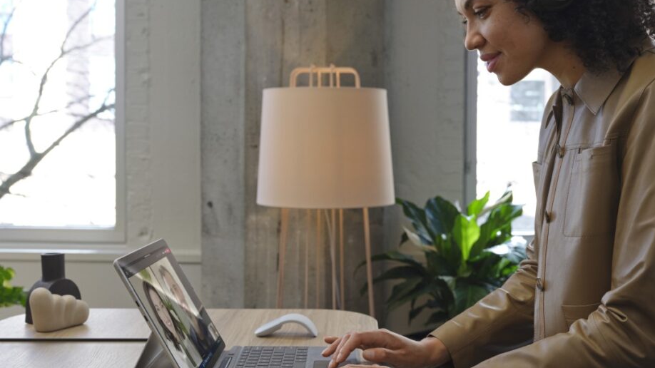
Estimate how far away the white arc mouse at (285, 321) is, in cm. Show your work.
Edges: (255, 330), (317, 330)
Actual size ≈ 13.4 cm
Size in the image = 317 − 255 = 62 px
Focal length ≈ 730 px
Distance = focal length × actual size / size in the image = 730 × 13.4 / 62 = 157.8 cm
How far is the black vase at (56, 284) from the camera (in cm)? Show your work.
Edges: (64, 254), (27, 323)
Actual size ≈ 17.9 cm
Size in the image = √((64 − 27)² + (323 − 254)²) = 78 px
Distance = focal length × actual size / size in the image = 730 × 17.9 / 78 = 167.5 cm
